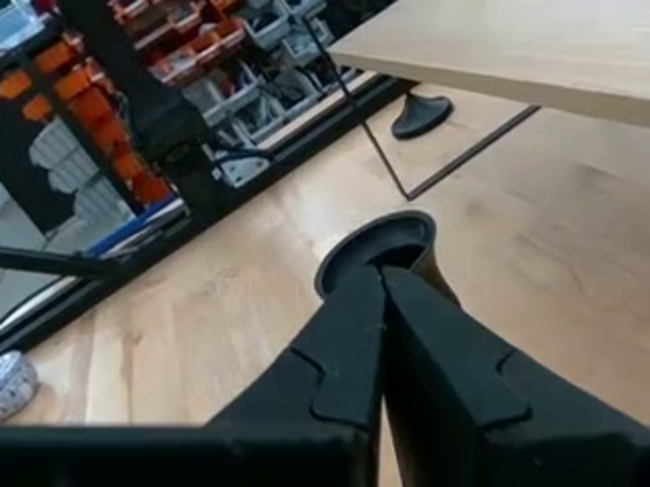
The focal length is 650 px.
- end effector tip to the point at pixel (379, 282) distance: 0.4 inches
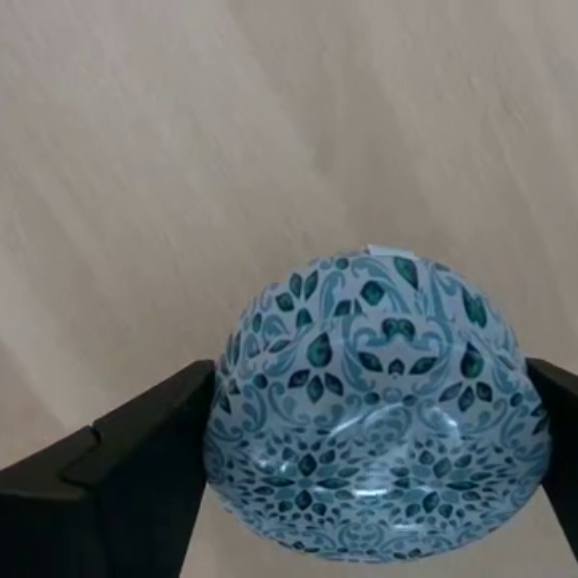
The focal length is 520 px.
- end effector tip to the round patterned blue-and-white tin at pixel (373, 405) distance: 1.1 inches
